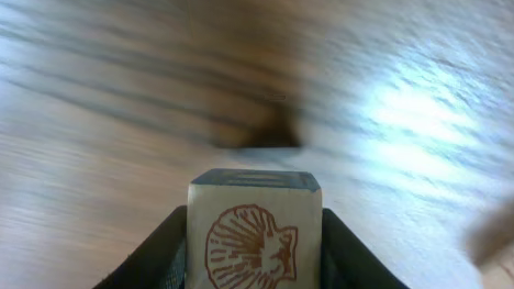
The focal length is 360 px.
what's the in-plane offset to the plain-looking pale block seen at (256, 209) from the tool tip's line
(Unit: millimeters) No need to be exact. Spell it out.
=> right by one millimetre / up by sixteen millimetres
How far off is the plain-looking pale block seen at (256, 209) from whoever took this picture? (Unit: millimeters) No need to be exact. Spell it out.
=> seventy-eight millimetres
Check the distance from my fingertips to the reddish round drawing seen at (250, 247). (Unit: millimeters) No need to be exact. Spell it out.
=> seventeen millimetres
